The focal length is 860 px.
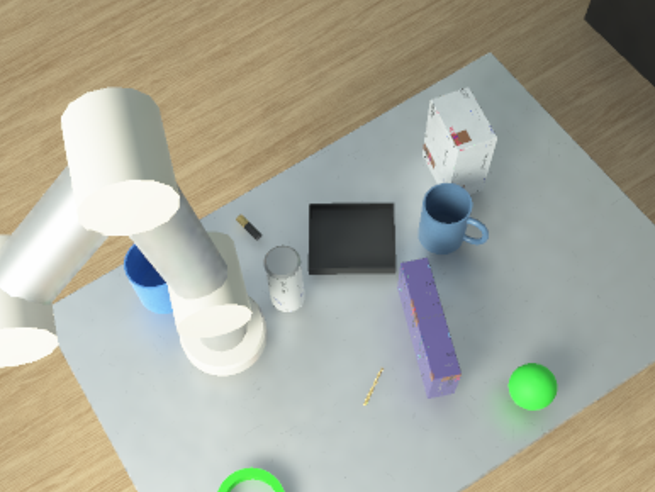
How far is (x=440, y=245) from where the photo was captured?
133.7cm

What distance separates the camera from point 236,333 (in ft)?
4.040

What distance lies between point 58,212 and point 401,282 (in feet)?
1.974

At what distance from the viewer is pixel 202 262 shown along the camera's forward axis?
1014 millimetres

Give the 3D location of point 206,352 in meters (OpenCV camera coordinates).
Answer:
(-0.181, 0.158, 1.264)

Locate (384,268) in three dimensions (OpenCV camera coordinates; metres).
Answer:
(0.087, 0.036, 1.335)

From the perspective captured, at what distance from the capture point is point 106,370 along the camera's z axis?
129.1 cm

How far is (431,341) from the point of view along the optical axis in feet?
3.948

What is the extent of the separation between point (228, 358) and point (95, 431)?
0.876 metres

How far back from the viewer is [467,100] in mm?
1308

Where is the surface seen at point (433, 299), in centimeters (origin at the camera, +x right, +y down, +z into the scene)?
(15.1, 7.7, 123.2)

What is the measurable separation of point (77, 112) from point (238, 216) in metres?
0.581

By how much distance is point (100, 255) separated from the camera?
2196 millimetres

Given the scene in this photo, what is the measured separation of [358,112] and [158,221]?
5.162ft

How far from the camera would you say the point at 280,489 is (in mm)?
1183

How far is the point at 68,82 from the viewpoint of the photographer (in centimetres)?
244.6
